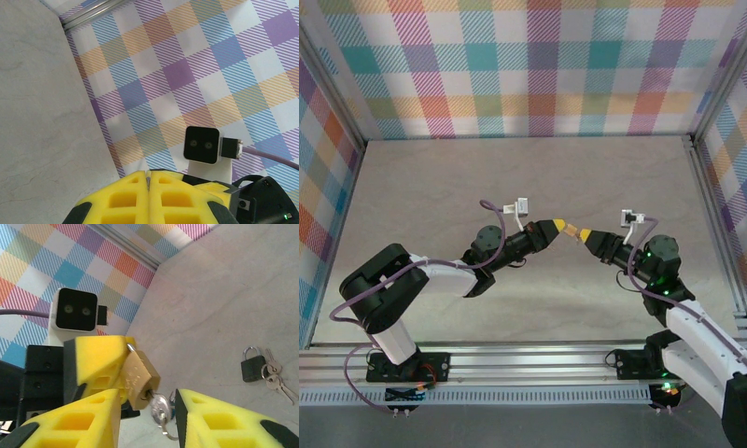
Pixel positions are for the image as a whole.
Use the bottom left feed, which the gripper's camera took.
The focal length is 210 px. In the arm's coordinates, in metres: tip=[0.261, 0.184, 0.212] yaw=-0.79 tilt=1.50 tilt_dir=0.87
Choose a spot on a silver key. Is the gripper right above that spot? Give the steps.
Silver key: pixel (160, 407)
Where the gripper would land: (169, 410)
Error right in the image ≈ -0.006 m
Error up in the image ≈ 0.005 m
Image right, in the arm's axes = (cos(yaw), sin(yaw)) = (cos(-0.79), sin(-0.79)) = (0.704, -0.710)
Image up, in the arm's axes = (-sin(yaw), cos(yaw)) = (0.710, 0.704)
Move = error right × image right + error up × image up = -0.006 × (0.704, -0.710) + 0.005 × (0.710, 0.704) = (-0.001, 0.008) m
Target = tip + move = (0.261, 0.184) + (-0.001, 0.008) = (0.260, 0.192) m
Length of the move = √((-0.001)² + 0.008²) = 0.008 m
Lined up (within 0.02 m)? 0.008 < 0.02, so yes
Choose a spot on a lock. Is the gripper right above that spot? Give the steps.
Lock: pixel (252, 370)
Where the gripper would land: (169, 410)
Error right in the image ≈ -0.013 m (measured parallel to the ground, though from here the point appears right of the landing spot)
Error up in the image ≈ 0.134 m
Image right, in the arm's axes = (cos(yaw), sin(yaw)) = (cos(-0.79), sin(-0.79)) = (0.704, -0.710)
Image up, in the arm's axes = (-sin(yaw), cos(yaw)) = (0.710, 0.704)
Move = error right × image right + error up × image up = -0.013 × (0.704, -0.710) + 0.134 × (0.710, 0.704) = (0.086, 0.104) m
Target = tip + move = (0.261, 0.184) + (0.086, 0.104) = (0.347, 0.288) m
Length of the move = √(0.086² + 0.104²) = 0.135 m
Lined up (within 0.02 m)? 0.135 ≥ 0.02, so no
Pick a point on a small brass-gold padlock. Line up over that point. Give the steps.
Small brass-gold padlock: pixel (138, 376)
Where the gripper would land: (169, 410)
Error right in the image ≈ -0.009 m
Error up in the image ≈ 0.020 m
Image right, in the arm's axes = (cos(yaw), sin(yaw)) = (cos(-0.79), sin(-0.79)) = (0.704, -0.710)
Image up, in the arm's axes = (-sin(yaw), cos(yaw)) = (0.710, 0.704)
Move = error right × image right + error up × image up = -0.009 × (0.704, -0.710) + 0.020 × (0.710, 0.704) = (0.008, 0.020) m
Target = tip + move = (0.261, 0.184) + (0.008, 0.020) = (0.269, 0.204) m
Length of the move = √(0.008² + 0.020²) = 0.022 m
Already lined up (within 0.02 m)? 0.022 ≥ 0.02, so no
